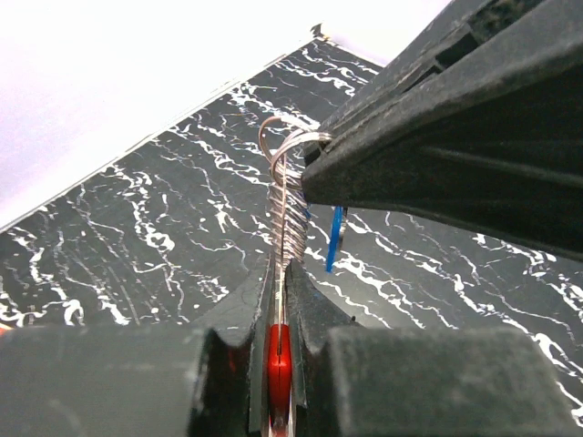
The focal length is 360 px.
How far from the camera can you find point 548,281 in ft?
1.378

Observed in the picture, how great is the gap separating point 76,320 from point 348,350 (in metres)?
0.464

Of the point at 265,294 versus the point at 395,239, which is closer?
the point at 265,294

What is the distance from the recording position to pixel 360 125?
85 millimetres

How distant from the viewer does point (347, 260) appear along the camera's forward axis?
44.6 cm

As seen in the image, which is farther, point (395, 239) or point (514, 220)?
point (395, 239)

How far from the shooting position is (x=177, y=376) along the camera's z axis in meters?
0.031

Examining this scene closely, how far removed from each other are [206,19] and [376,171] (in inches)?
24.47

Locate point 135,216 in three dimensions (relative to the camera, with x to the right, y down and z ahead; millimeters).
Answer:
(-209, -7, 497)

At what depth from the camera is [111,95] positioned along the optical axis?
0.539 meters

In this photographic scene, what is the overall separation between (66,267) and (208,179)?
22.0 cm

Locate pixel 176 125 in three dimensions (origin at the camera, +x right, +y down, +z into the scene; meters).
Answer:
(-0.186, -0.165, 0.611)

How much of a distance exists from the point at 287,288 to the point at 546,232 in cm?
6.8

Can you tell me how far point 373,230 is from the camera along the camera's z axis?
47.0cm

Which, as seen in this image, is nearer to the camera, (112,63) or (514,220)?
(514,220)

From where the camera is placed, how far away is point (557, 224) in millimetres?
83

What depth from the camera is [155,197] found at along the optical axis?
20.36 inches
